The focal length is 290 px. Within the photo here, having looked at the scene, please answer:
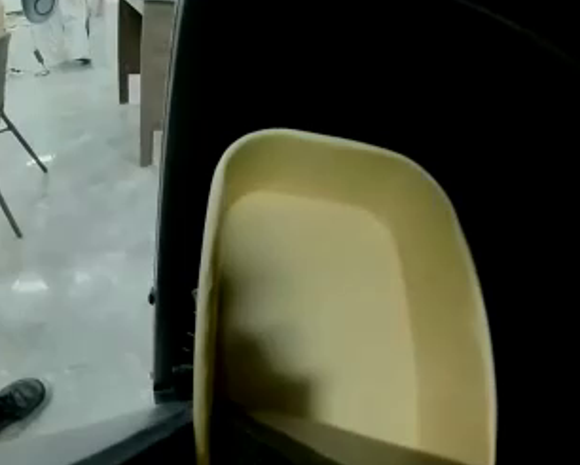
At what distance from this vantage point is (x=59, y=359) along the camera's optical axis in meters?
0.612

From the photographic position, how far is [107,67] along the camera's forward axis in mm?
1962

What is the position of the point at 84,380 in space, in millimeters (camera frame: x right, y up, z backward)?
(-570, -422, -612)

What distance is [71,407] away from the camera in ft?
1.800

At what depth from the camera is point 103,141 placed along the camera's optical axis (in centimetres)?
130.5

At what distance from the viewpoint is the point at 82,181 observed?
3.538 ft

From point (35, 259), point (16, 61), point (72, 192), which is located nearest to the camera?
point (35, 259)

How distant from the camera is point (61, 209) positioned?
94.0cm

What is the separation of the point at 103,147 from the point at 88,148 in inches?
3.17

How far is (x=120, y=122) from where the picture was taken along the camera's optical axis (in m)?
1.463

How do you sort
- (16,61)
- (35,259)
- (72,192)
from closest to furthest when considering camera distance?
1. (35,259)
2. (72,192)
3. (16,61)

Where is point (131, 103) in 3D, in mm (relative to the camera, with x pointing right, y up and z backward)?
(-990, 887, -1643)

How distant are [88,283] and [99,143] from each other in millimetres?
878

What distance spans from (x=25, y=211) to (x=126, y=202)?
43.7 cm

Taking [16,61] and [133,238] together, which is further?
[16,61]

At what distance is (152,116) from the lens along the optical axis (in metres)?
1.088

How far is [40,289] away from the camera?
710 millimetres

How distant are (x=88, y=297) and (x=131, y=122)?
1174 mm

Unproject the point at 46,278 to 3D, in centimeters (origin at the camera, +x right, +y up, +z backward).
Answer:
(-81.8, -14.0, -74.2)

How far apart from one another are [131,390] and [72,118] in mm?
1592

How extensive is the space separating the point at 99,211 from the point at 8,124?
0.510 meters

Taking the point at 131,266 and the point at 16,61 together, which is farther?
the point at 16,61
